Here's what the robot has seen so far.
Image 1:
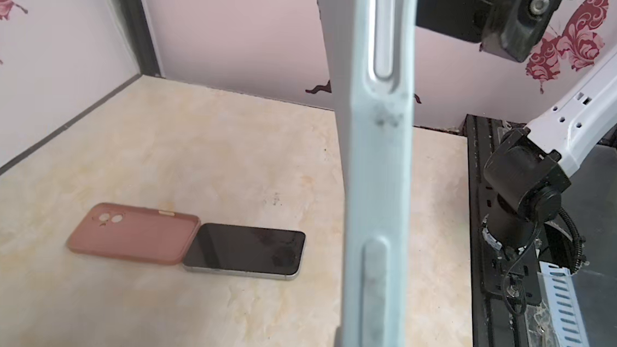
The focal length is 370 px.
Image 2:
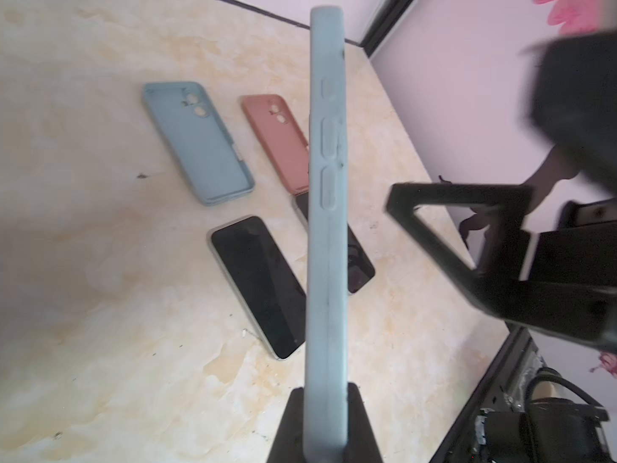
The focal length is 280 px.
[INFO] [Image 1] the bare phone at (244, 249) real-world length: 14.6 cm.
